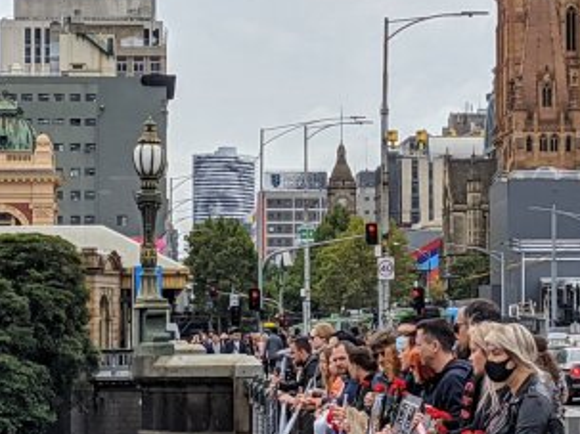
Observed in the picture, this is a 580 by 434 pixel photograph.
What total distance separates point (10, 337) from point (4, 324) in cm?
124

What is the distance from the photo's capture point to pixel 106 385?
3116 inches

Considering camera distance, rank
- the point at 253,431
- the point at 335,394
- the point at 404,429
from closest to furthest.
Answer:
the point at 404,429 < the point at 335,394 < the point at 253,431

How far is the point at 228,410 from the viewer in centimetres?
2748

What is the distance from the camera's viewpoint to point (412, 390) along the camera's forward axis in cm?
1167

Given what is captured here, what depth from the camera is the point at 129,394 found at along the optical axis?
261 ft

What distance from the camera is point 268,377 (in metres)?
23.7

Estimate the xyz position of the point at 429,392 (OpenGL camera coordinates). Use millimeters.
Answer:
(755, -950, -10978)

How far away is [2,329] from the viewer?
72497 mm

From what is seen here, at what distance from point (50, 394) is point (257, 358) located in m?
43.8

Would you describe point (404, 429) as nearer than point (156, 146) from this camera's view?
Yes

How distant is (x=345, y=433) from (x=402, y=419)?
2.58 metres

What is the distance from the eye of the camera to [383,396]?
450 inches

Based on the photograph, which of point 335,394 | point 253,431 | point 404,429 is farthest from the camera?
point 253,431

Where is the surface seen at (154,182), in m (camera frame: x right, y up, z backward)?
(-2.05, 0.52, -30.61)

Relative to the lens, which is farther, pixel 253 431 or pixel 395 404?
pixel 253 431

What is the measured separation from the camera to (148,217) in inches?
1191

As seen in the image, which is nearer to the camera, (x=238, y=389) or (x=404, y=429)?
(x=404, y=429)

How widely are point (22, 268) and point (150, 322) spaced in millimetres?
47454

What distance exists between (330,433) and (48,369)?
61668 mm

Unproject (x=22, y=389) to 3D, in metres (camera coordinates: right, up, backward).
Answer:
(-9.25, -5.93, -70.39)

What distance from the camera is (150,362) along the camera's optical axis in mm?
27705

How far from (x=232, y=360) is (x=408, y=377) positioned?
53.2 ft
